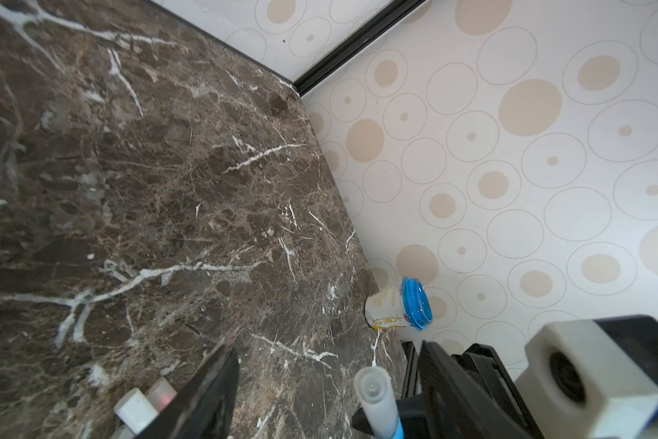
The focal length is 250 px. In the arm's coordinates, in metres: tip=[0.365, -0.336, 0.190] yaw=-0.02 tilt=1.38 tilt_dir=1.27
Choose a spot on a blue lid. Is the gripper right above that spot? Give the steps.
Blue lid: at (417, 308)
Spot straight below the gripper: (116, 404)
Error right in the image ≈ 0.378 m
Error up in the image ≈ 0.174 m
Image right, in the arm's axes = (cos(yaw), sin(yaw)) = (cos(-0.02), sin(-0.02)) = (1.000, -0.020)
Image up, in the arm's axes = (-sin(yaw), cos(yaw)) = (0.020, 1.000)
Move = error right × image right + error up × image up = 0.378 × (1.000, -0.020) + 0.174 × (0.020, 1.000) = (0.381, 0.166) m
Goal = tip + move = (0.365, -0.336) + (0.381, 0.166) = (0.746, -0.170) m
Distance to move = √(0.381² + 0.166²) = 0.416 m
Lined up (within 0.02 m)? 0.416 ≥ 0.02, so no
